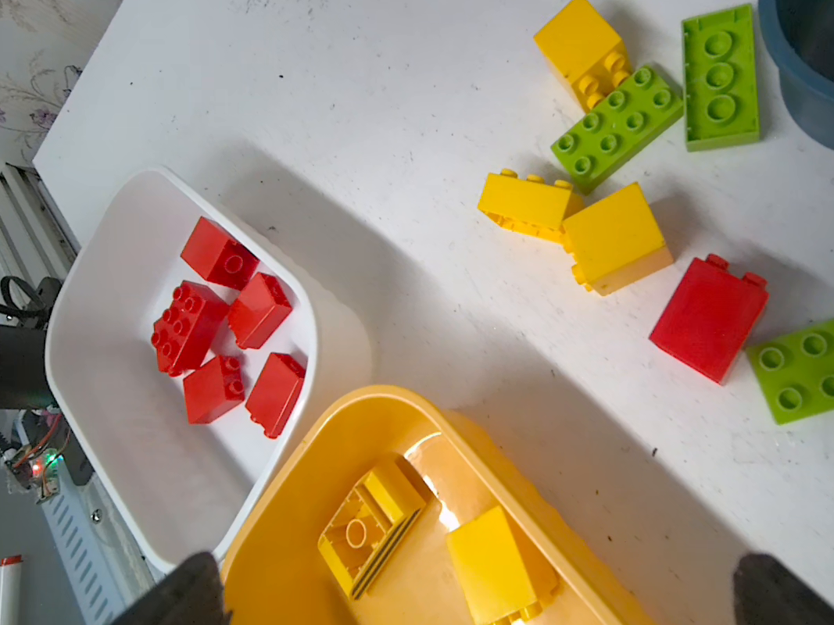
Work out how far the gripper fingertips are from the yellow lego at x=581, y=47.

24.2 centimeters.

How far ahead of the fingertips, along the approach axis, is the yellow brick at x=508, y=578?

8.5 centimeters.

gripper pushed 20 centimeters where it points... still short of the red lego at x=717, y=305? Reply YES or NO.

NO.

The red lego at x=717, y=305 - right of the hand or not? Reply YES or NO.

YES.

